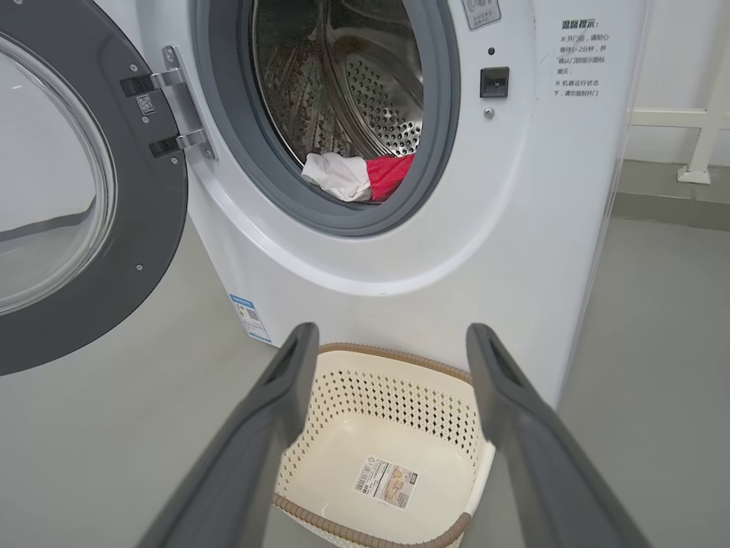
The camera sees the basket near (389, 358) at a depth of 536 mm.
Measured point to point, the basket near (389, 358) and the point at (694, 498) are 437 mm apart.
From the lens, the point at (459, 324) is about 445 mm away.
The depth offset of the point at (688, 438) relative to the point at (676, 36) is -463 mm.
